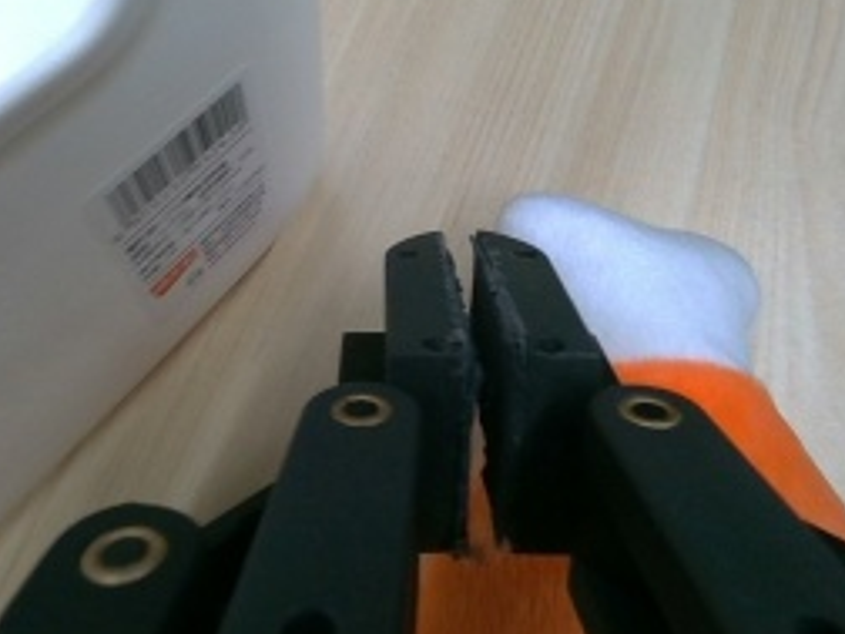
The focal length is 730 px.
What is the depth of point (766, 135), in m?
0.181
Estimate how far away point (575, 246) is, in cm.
11.4
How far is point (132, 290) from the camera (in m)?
0.110
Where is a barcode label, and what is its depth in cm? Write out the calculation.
Position in the image: (219, 122)
Edges: (114, 212), (242, 99)
Apparent size = sqrt((242 - 114)**2 + (212 - 99)**2) = 171 px
Actual size ~ 2.4 cm
Depth = focal length * actual size / apparent size = 730 * 2.4 / 171 = 10.2 cm
